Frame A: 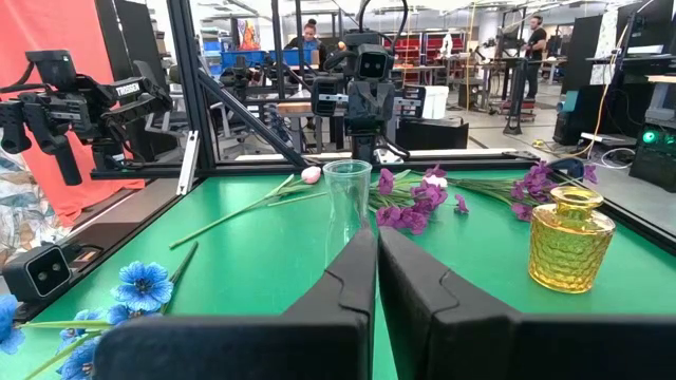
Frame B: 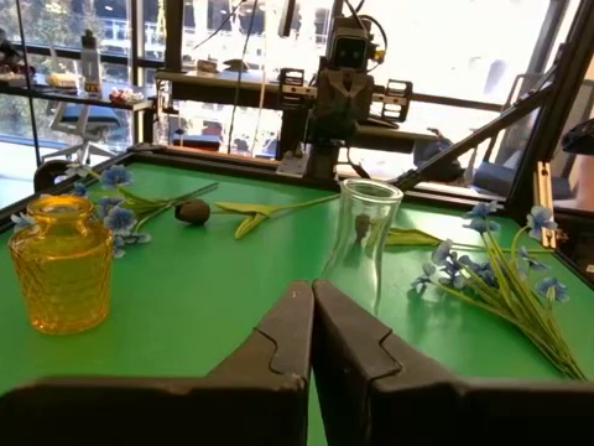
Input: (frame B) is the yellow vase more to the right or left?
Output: left
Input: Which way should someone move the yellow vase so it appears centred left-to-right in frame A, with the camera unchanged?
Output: left
